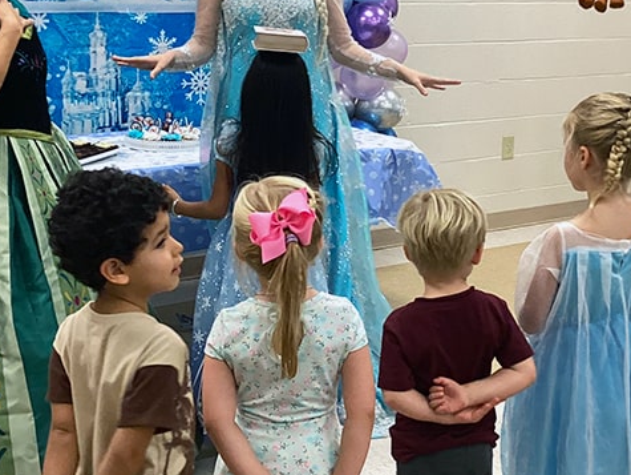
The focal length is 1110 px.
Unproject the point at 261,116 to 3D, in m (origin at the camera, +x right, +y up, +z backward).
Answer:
(-0.14, 0.31, -2.82)

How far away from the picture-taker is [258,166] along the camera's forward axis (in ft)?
9.43

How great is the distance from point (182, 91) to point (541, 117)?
2314 mm

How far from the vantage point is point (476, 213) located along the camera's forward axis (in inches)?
71.9

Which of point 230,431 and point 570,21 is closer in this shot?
point 230,431

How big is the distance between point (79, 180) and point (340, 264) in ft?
5.46

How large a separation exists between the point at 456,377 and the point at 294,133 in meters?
1.15

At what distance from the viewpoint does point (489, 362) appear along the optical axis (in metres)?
1.90

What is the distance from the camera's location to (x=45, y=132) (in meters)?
2.59

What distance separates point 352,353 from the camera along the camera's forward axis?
1680 mm

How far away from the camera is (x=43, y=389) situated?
2.50 metres

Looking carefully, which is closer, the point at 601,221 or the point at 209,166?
the point at 601,221

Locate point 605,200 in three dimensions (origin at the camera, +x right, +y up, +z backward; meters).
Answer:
(0.55, 0.07, -2.12)

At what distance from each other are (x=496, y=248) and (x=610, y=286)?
3.37m

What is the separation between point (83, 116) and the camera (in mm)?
4115

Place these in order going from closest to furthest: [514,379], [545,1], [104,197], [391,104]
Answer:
[104,197] → [514,379] → [391,104] → [545,1]

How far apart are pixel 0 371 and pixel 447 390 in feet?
3.64

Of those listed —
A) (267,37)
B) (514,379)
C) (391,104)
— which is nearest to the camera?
(514,379)

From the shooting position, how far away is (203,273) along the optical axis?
10.0ft

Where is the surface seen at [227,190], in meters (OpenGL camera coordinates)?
(-0.24, 0.13, -2.98)

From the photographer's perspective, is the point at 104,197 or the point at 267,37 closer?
the point at 104,197

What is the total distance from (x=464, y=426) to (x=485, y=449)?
8 centimetres

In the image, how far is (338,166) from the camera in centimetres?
310
